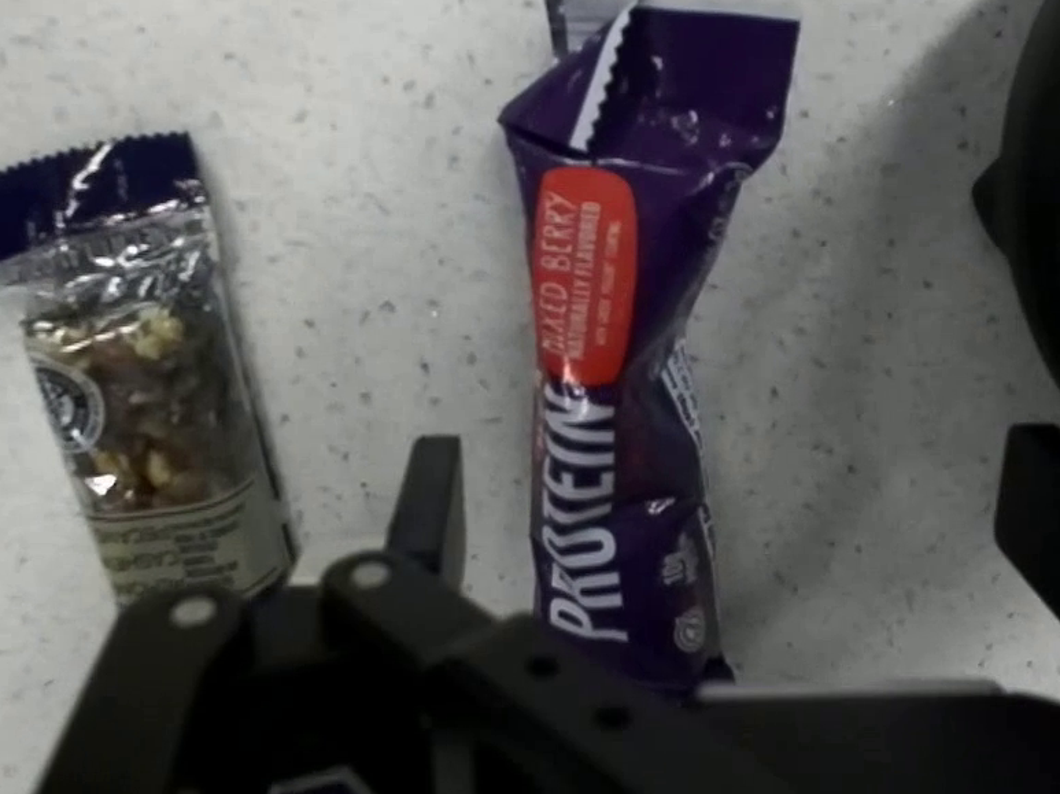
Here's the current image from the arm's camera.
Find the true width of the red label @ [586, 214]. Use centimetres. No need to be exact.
2

